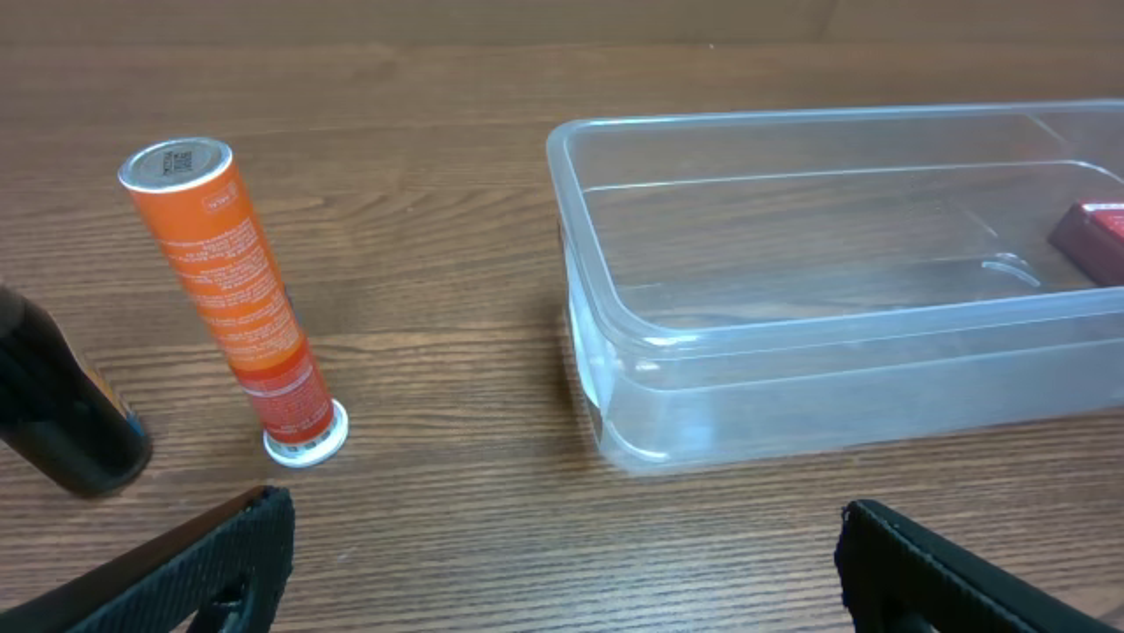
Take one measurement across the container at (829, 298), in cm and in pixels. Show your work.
True span ~ 15.2 cm
Edge pixels: (835, 110), (851, 443)
Span in the image = sqrt((851 - 835)**2 + (443 - 110)**2) = 333 px
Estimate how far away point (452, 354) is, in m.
0.284
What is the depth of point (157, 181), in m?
0.145
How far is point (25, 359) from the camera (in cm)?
18.0
